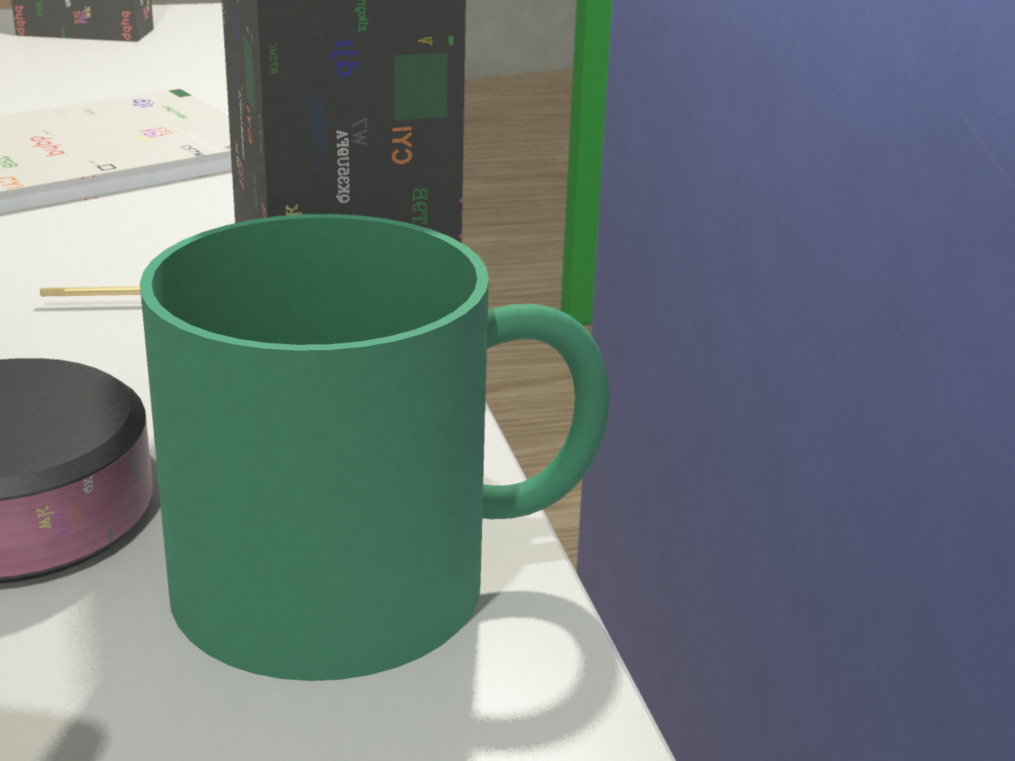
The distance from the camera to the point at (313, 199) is 44.2 centimetres.
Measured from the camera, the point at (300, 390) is 34.1 centimetres away.
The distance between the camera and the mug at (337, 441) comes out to 34.8 centimetres.
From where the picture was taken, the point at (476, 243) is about 249.9 centimetres away.
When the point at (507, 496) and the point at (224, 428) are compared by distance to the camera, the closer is the point at (224, 428).
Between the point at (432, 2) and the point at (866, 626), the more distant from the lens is the point at (866, 626).
